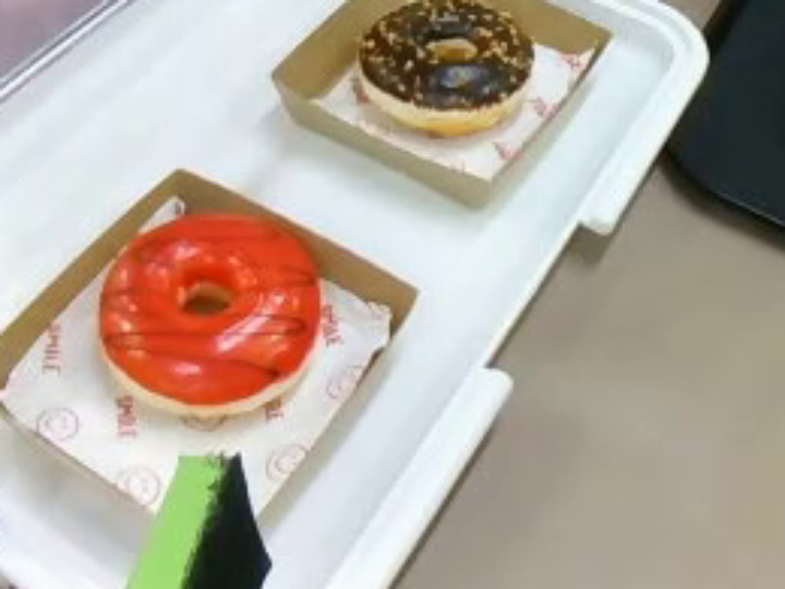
(1) How about the red donut @ column 209, row 300, does it exceed 7 centimeters across? Format: JSON
Solution: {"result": true}
(2) Is the white tray @ column 164, row 89 nearer to the camera than the red donut @ column 209, row 300, or the other way round? Format: JSON
Solution: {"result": "red donut"}
